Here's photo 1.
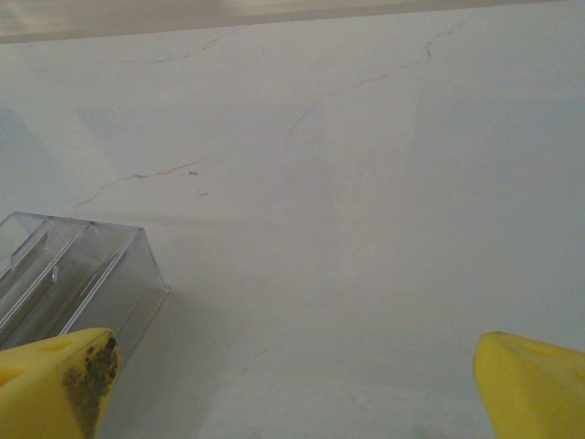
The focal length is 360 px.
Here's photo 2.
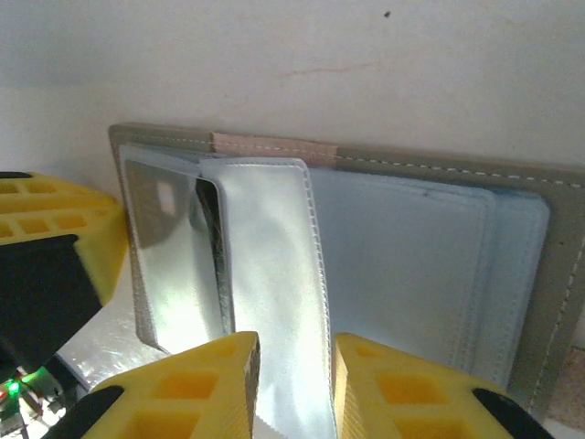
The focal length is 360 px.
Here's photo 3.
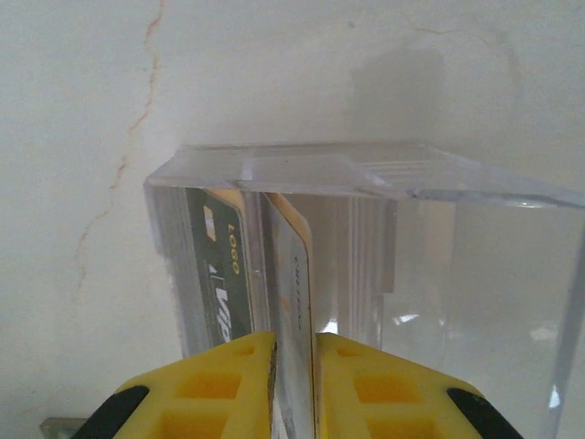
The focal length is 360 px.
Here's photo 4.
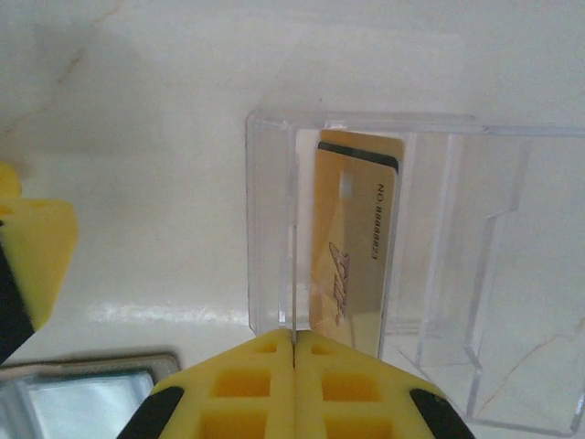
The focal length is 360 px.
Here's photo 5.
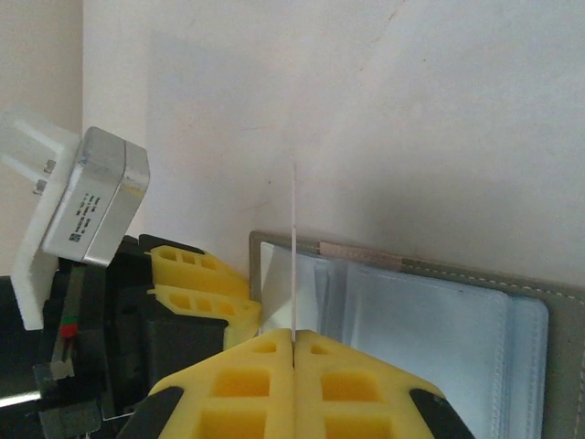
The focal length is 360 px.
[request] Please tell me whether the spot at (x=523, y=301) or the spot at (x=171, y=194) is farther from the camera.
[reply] The spot at (x=171, y=194)
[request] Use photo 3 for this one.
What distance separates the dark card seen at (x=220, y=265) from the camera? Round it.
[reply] 12 centimetres
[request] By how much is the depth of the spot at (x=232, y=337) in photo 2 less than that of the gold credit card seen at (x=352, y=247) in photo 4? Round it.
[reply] 4 centimetres
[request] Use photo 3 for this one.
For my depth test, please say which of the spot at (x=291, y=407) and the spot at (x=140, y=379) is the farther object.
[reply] The spot at (x=291, y=407)
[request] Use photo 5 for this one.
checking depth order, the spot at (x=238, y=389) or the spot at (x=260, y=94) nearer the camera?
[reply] The spot at (x=238, y=389)
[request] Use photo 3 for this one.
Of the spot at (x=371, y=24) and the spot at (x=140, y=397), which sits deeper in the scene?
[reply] The spot at (x=371, y=24)
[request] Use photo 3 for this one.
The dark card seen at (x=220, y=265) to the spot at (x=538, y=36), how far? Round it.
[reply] 12 centimetres
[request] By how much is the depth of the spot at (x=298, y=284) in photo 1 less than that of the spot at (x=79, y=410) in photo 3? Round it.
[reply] 3 centimetres
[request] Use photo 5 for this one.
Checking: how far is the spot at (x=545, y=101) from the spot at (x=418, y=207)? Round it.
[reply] 5 centimetres
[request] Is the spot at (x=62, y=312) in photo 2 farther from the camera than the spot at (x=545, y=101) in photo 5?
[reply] Yes
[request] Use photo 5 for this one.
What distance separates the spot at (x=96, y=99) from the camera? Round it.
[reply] 49 centimetres
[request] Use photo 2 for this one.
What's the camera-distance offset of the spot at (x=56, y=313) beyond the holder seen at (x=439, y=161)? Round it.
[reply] 5 centimetres
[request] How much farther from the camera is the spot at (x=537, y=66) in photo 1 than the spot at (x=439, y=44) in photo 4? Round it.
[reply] 12 centimetres
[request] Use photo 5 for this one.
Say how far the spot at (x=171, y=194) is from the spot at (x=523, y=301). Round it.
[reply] 26 centimetres
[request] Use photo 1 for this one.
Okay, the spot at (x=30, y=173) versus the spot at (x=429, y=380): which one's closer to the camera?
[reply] The spot at (x=429, y=380)
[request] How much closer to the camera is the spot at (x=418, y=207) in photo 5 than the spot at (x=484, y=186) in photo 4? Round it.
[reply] 3 centimetres
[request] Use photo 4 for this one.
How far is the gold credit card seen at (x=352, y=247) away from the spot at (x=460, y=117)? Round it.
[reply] 8 centimetres
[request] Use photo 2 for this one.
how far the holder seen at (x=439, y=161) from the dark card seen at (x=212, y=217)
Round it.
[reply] 7 centimetres
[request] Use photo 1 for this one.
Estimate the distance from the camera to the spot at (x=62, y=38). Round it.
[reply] 45 centimetres
